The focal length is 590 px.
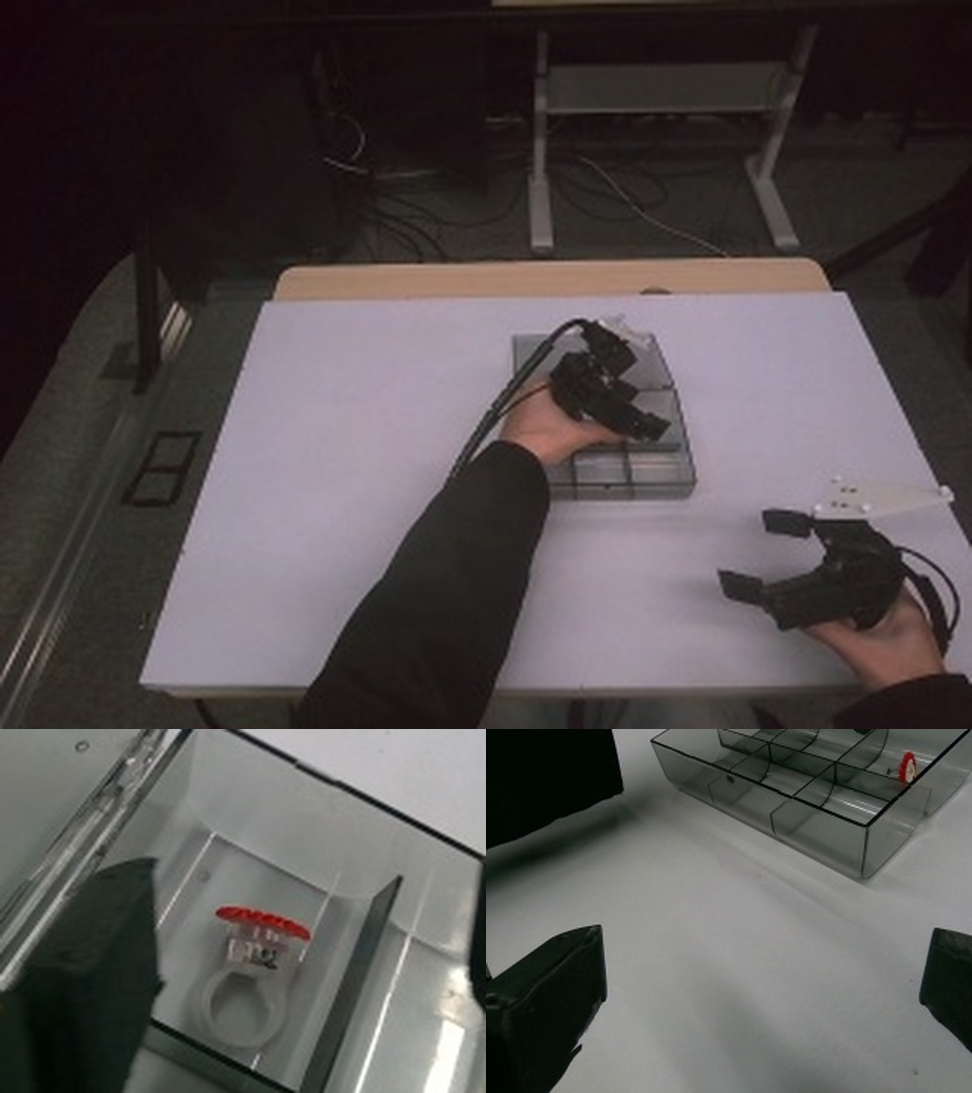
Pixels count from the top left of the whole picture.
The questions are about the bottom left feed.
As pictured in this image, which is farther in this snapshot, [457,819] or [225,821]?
[457,819]

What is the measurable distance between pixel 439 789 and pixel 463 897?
63mm

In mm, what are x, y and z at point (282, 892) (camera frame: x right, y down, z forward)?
(11, -6, 168)

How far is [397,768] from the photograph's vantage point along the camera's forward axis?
195 millimetres

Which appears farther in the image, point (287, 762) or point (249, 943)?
point (249, 943)

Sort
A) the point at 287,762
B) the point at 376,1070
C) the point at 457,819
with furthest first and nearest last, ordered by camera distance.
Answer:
the point at 457,819
the point at 376,1070
the point at 287,762

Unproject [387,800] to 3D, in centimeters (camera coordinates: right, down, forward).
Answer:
(4.8, -3.7, 19.0)

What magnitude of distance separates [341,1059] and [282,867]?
55 millimetres

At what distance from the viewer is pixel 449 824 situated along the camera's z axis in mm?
191

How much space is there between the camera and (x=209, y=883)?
0.542 feet

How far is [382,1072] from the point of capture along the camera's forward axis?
0.155 metres

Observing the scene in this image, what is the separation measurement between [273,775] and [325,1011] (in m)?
0.064

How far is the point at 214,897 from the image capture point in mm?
164

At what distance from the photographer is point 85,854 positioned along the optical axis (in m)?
0.111

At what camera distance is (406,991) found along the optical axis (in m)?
0.164

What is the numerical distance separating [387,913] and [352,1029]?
0.110 feet

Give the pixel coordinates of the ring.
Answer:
(252, 969)

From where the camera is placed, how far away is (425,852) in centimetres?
13.6
